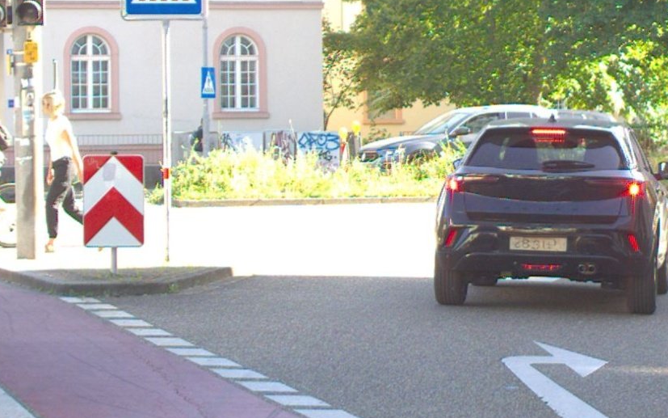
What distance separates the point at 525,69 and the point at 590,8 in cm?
674

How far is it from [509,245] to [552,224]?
40 cm

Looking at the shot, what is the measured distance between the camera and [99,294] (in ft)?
72.7

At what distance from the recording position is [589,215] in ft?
69.3

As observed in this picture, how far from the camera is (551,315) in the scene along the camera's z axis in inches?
845

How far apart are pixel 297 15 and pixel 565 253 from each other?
180ft

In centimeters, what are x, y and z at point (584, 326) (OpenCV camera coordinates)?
(187, 87, 2071)

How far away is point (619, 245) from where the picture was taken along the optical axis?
21.1m

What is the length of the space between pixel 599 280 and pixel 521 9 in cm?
5339

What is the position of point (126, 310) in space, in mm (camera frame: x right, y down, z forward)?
(-1540, 745, 20567)

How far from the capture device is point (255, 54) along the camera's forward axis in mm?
75303

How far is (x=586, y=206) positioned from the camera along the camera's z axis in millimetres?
21052

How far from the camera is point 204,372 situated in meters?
16.2

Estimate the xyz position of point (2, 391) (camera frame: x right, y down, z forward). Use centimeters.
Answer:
(-178, 97, 1491)

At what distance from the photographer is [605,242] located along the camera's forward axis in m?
21.2

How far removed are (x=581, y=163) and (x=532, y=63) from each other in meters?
54.0

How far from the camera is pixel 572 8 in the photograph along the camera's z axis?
2712 inches

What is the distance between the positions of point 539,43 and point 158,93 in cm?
1053
